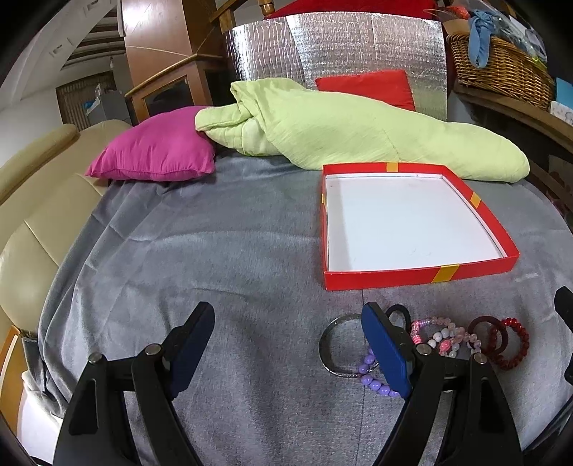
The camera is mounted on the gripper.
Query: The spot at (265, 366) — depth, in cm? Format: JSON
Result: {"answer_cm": 17.8}
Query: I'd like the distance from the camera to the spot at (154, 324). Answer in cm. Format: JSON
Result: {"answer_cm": 22.8}
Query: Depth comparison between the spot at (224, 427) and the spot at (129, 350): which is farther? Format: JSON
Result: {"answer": "spot at (129, 350)"}
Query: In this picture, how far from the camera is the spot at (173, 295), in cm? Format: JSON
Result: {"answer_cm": 26.1}
